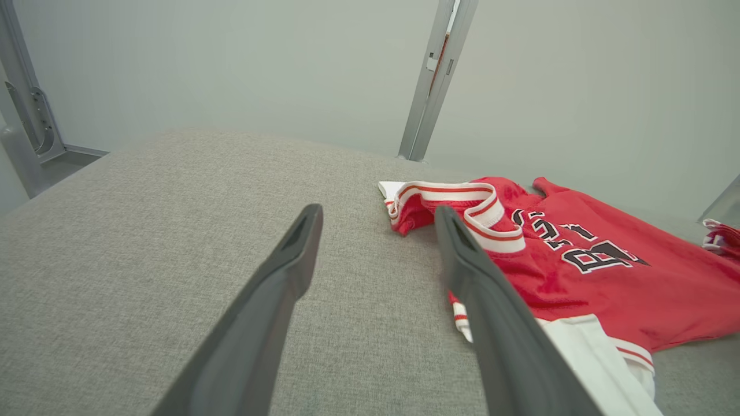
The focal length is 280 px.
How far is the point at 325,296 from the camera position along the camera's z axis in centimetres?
21.1

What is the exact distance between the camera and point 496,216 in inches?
9.08

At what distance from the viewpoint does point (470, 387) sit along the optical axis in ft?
0.589

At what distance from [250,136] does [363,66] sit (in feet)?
1.187

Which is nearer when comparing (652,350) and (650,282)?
(652,350)

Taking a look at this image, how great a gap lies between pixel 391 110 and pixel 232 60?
39.7 cm

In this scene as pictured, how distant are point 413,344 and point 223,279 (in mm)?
145

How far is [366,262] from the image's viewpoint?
0.243 m

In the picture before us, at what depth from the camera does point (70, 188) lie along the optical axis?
26.8 cm

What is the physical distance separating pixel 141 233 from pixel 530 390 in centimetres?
28.1

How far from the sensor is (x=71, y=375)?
14.4cm

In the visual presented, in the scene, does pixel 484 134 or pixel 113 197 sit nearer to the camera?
pixel 113 197

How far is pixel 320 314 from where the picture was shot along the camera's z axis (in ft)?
0.653

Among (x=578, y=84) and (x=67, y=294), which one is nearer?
(x=67, y=294)

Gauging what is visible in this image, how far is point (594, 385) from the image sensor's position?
0.599ft

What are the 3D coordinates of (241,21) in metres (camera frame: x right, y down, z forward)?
(-0.282, -0.394, 0.615)

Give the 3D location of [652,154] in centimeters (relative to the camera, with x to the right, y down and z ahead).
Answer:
(77.6, -12.0, 73.9)

